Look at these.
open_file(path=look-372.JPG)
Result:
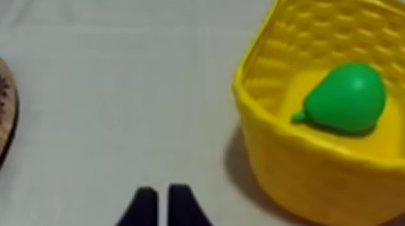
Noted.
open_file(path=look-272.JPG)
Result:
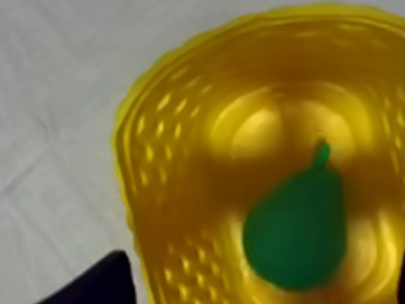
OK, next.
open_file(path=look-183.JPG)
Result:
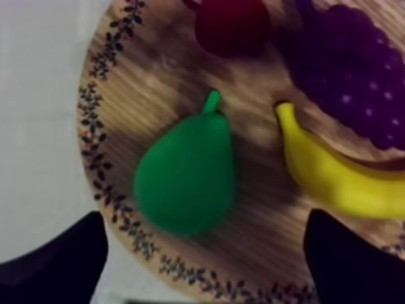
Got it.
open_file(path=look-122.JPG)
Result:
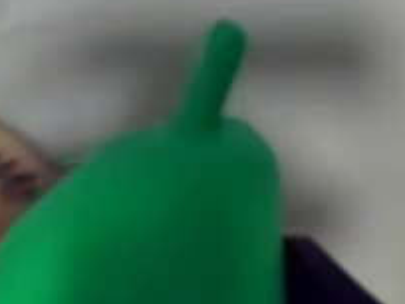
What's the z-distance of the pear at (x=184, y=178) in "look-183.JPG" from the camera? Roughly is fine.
~18 centimeters
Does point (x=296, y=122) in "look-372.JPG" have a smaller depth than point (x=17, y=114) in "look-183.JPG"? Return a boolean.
False
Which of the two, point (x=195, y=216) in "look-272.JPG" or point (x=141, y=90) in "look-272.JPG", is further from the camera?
Point (x=195, y=216) in "look-272.JPG"
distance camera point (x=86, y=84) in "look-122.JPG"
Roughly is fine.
~42 centimeters
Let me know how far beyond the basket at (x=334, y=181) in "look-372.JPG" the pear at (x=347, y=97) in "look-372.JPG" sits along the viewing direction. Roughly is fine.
~10 centimeters
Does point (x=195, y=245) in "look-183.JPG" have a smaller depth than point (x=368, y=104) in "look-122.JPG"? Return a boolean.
True
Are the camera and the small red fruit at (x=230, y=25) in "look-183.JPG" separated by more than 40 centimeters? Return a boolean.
False
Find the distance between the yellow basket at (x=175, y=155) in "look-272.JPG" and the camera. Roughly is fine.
~28 centimeters
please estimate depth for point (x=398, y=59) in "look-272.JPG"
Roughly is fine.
~22 centimeters
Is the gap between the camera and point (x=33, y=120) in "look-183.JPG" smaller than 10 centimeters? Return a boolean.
False
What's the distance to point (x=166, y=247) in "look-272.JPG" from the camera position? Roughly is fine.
~25 centimeters
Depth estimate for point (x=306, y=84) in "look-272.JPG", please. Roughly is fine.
~30 centimeters
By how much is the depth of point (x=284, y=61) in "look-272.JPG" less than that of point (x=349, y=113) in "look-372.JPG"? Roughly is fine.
12 centimeters
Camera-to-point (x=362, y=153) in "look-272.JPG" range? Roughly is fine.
~29 centimeters
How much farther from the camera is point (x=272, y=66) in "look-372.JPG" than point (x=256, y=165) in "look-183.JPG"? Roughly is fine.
18 centimeters
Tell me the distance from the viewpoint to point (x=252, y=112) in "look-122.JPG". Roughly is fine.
~41 centimeters
